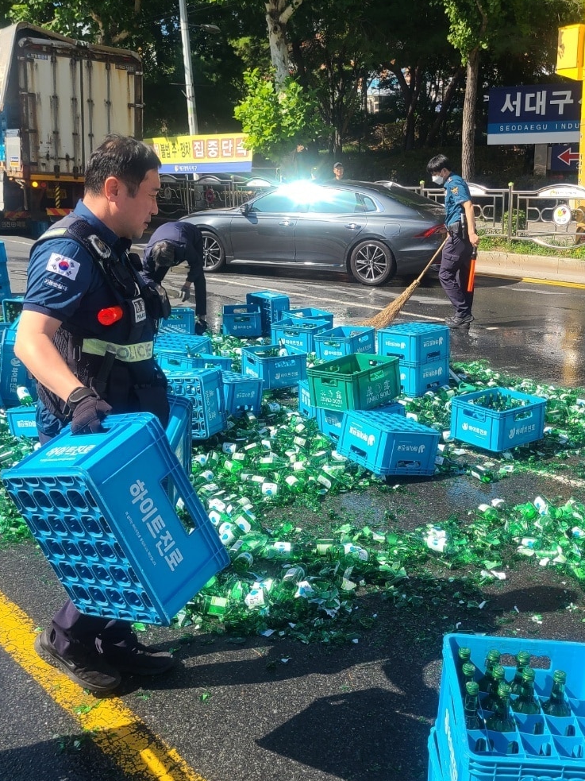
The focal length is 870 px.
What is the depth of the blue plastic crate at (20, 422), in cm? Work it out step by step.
Opposite edges: (22, 406), (22, 437)
Actual span ~ 22.3 cm
Apparent span = 437 - 406 = 31 px
Depth = focal length * actual span / apparent span = 870 * 22.3 / 31 = 625.8 cm
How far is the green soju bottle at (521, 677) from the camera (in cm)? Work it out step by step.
Opposite edges: (523, 651), (516, 698)
Actual span ~ 14.7 cm
Apparent span = sqrt((523 - 516)**2 + (698 - 651)**2) = 48 px
Depth = focal length * actual span / apparent span = 870 * 14.7 / 48 = 266.4 cm
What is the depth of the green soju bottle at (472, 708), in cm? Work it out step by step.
Opposite edges: (469, 681), (474, 729)
Actual span ~ 14.2 cm
Apparent span = sqrt((474 - 469)**2 + (729 - 681)**2) = 48 px
Depth = focal length * actual span / apparent span = 870 * 14.2 / 48 = 257.4 cm
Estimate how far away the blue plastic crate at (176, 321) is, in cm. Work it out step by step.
Opposite edges: (159, 324), (195, 324)
Actual span ~ 35.9 cm
Apparent span = 195 - 159 = 36 px
Depth = focal length * actual span / apparent span = 870 * 35.9 / 36 = 867.6 cm
